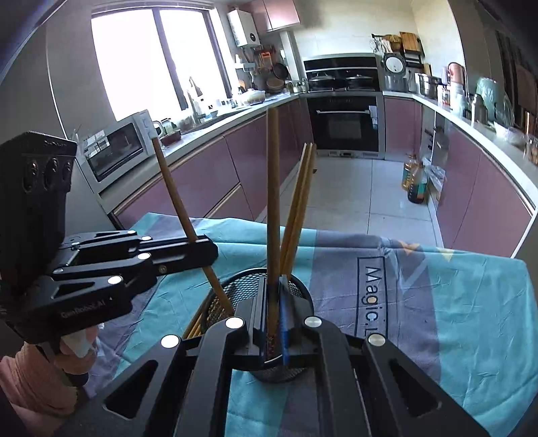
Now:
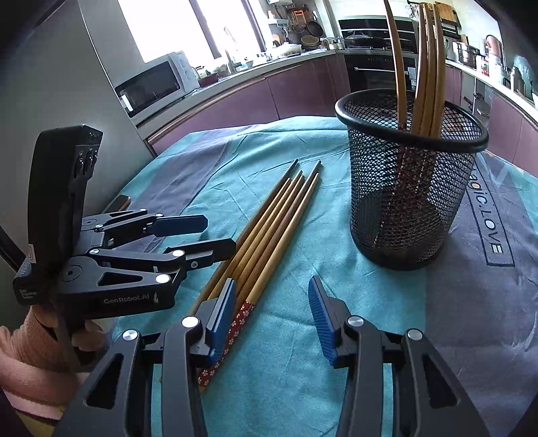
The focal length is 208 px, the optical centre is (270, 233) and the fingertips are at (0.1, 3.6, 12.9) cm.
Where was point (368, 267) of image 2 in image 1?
[249, 377]
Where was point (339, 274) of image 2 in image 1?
[233, 379]
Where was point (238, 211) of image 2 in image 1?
[176, 324]
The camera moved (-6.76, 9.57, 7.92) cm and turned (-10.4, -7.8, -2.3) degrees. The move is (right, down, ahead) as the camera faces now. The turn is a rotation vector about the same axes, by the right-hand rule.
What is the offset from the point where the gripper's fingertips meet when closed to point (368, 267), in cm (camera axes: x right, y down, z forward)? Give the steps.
Match in image 1: (249, 377)
Lens distortion: too large to triangulate
Estimated depth ≈ 13.0 cm
Right of the camera ≈ 6.7 cm
Down from the camera ≈ 2.3 cm
Offset = (right, down, depth) - fingertips = (6.7, 2.3, 13.0) - (0.1, 3.6, 12.9) = (6.6, -1.3, 0.1) cm
Between the fingers? no
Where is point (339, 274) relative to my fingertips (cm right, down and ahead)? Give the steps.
Match in image 1: (233, 379)
Lens distortion: too large to triangulate
Estimated depth ≈ 13.4 cm
Right of the camera ≈ 4.6 cm
Down from the camera ≈ 2.8 cm
Offset = (right, down, depth) - fingertips = (4.6, 2.8, 13.4) - (0.1, 3.6, 12.9) = (4.5, -0.8, 0.5) cm
Between the fingers? maybe
